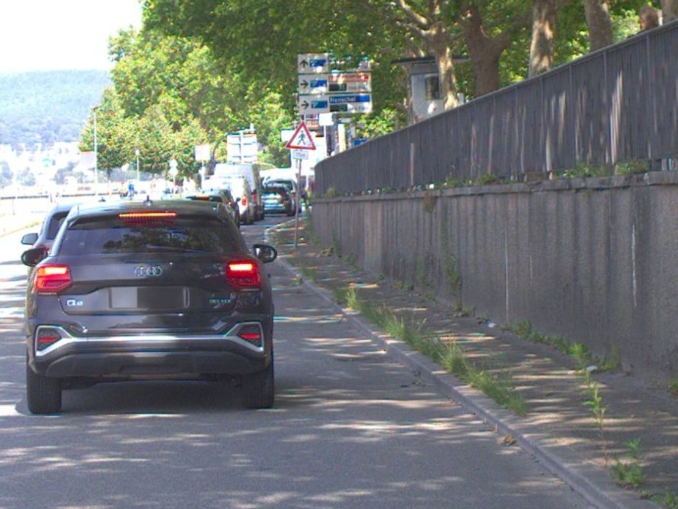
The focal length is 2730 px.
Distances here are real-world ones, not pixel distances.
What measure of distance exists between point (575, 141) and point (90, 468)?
10328mm

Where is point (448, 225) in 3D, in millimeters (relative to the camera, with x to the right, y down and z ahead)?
(1496, -390, 37121)

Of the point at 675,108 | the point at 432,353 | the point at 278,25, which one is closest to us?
the point at 675,108

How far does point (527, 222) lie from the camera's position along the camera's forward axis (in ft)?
90.8

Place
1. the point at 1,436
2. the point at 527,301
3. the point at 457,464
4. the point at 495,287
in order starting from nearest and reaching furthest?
the point at 457,464
the point at 1,436
the point at 527,301
the point at 495,287

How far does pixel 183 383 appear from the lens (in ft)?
61.9

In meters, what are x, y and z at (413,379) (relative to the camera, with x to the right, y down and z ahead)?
(0.63, 1.06, 23.32)

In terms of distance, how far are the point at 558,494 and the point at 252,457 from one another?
8.82 feet

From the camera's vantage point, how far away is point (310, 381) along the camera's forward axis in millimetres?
23019

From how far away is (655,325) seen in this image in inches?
769

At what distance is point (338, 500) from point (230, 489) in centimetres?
74

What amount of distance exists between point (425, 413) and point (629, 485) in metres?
5.82

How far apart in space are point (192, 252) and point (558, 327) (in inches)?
278

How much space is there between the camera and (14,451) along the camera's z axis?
16.9 m

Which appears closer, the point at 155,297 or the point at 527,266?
the point at 155,297

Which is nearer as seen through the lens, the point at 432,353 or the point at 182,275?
the point at 182,275

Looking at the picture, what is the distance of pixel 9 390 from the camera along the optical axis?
2227 cm

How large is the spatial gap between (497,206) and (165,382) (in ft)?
40.2

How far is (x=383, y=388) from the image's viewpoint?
2187 centimetres

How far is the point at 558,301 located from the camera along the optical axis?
25.1m

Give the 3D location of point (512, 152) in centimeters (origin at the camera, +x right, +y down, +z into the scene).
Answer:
(193, -112, 3035)

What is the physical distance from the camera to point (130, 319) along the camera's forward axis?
18.7 m

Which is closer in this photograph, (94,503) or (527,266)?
(94,503)
